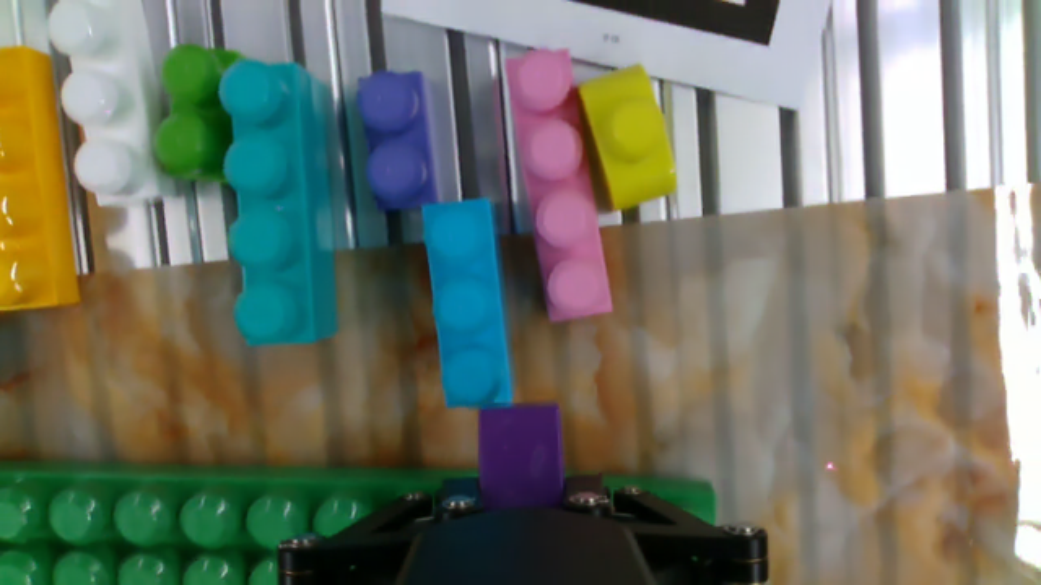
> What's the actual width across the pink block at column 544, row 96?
Around 1.2 inches, I'd say.
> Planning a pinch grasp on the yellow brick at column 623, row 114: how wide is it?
It measures about 1.2 inches.
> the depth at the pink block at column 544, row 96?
12.9 inches, roughly.
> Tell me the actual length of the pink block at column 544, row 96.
close to 4.7 inches
